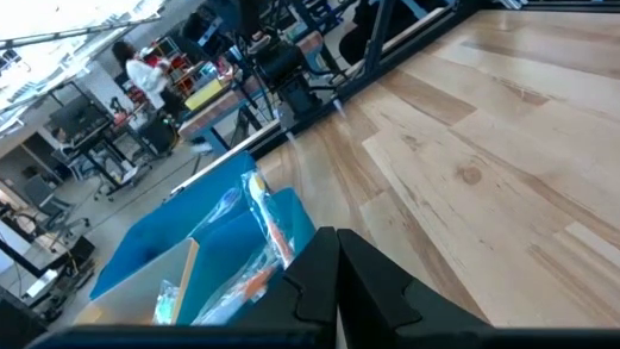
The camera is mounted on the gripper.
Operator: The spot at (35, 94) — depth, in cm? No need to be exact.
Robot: 476
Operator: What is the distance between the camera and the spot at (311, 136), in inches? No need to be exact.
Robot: 27
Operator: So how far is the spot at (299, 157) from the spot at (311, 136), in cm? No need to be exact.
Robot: 6
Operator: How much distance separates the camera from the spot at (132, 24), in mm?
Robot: 4992
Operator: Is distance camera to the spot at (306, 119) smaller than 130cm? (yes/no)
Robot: yes
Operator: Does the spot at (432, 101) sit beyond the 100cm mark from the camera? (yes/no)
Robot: no
